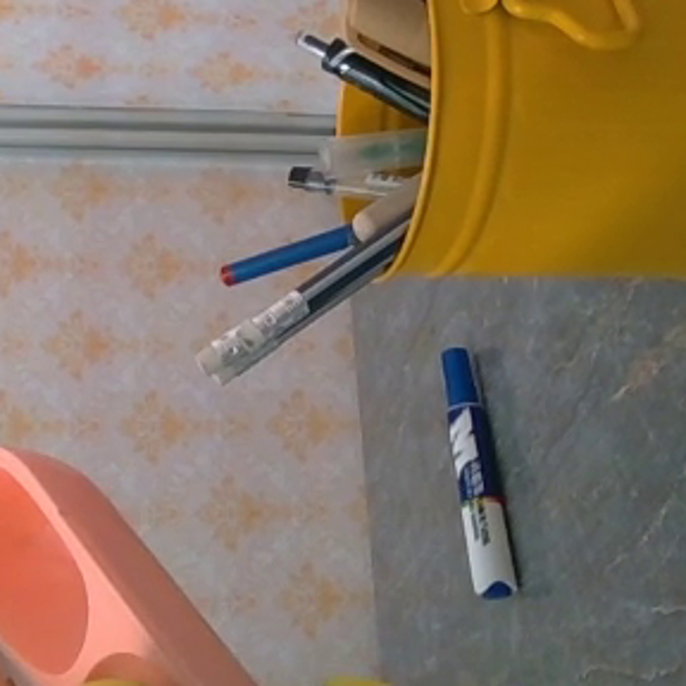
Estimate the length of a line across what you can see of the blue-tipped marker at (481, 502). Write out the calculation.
Physical span ≈ 12.7 cm
Opposite edges: (458, 349), (496, 597)
Span in the image = √((496 − 458)² + (597 − 349)²) = 251 px
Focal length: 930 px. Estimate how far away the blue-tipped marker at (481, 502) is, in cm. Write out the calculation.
Depth = focal length × physical span ÷ span in the image = 930 × 12.7 ÷ 251 = 47.1 cm
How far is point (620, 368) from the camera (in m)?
0.351
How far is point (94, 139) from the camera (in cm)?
81.0
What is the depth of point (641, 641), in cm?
33.8
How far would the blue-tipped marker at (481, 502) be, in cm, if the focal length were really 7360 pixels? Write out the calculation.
Depth = focal length × physical span ÷ span in the image = 7360 × 12.7 ÷ 251 = 372.4 cm
